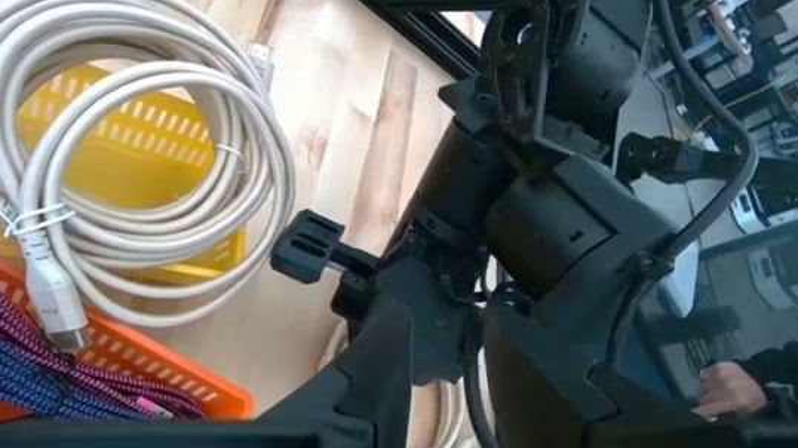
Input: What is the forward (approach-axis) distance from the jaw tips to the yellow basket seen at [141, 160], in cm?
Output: About 22.5 centimeters
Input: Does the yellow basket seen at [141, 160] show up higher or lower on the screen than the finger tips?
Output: Higher
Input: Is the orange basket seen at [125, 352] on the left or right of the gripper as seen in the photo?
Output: Left
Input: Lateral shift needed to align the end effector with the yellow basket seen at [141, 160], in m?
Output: Left 0.190 meters
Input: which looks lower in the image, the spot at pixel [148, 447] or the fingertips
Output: The spot at pixel [148, 447]
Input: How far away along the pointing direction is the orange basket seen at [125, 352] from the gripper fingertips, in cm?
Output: About 11.0 centimeters
